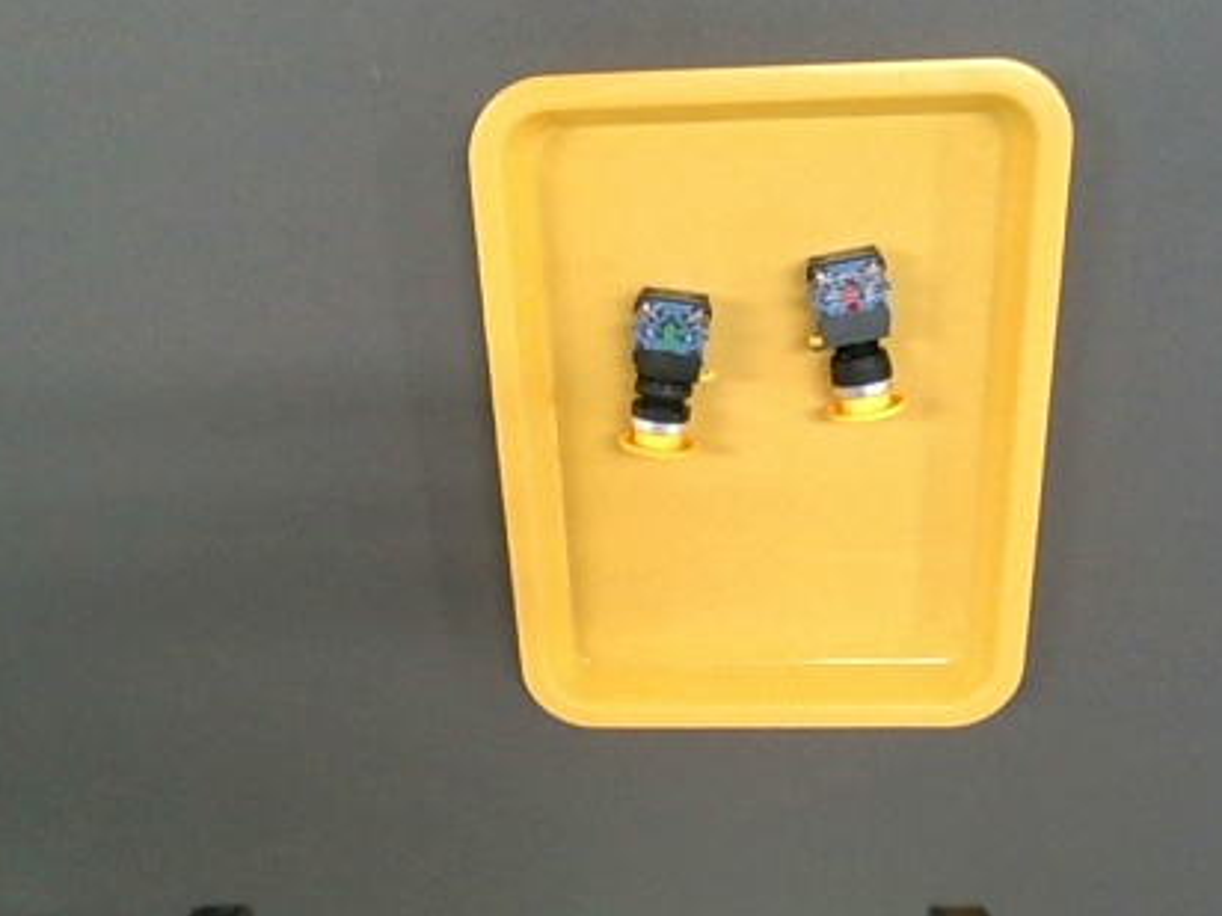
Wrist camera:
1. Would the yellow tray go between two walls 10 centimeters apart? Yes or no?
no
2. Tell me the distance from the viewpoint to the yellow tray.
61.5 centimeters
